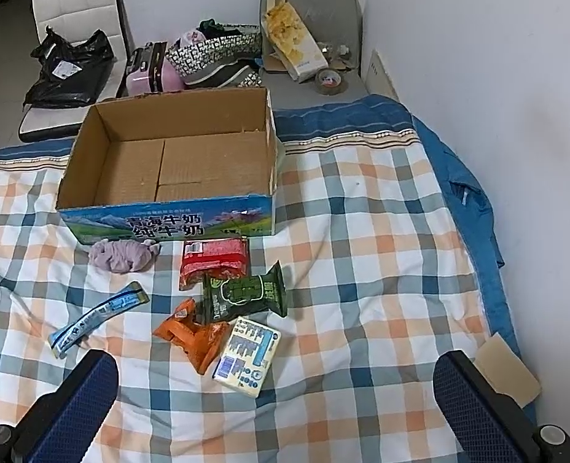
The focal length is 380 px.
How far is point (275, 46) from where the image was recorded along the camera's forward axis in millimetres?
1329

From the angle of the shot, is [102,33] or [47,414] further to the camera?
[102,33]

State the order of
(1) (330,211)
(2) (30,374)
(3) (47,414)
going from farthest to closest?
(1) (330,211) > (2) (30,374) > (3) (47,414)

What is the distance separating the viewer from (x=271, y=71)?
4.599 ft

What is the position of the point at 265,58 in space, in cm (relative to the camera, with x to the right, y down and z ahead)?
(-7.7, -69.8, 142.3)

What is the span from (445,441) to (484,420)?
1.641ft

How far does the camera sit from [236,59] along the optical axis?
4.450ft

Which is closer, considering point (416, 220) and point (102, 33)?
point (416, 220)

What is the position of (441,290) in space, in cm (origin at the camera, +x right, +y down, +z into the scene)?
(26.2, 9.7, 59.0)

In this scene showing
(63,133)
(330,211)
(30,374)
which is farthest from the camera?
(63,133)

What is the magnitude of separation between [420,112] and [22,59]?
10.207 ft

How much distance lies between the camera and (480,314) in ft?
1.870

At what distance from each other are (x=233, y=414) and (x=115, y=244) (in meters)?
0.316

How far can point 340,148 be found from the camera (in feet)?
2.319

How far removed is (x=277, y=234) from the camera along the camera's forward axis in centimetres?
61.9

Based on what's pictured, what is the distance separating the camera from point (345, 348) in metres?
0.537

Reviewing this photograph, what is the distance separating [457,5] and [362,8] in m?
0.816

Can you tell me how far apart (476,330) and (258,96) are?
563 millimetres

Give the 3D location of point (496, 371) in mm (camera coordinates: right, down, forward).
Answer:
(340, 220, 511)

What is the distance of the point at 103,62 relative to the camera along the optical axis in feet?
4.484

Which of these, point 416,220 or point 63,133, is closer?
point 416,220

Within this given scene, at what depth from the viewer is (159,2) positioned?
4.291ft

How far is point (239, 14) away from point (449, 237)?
50.60 inches
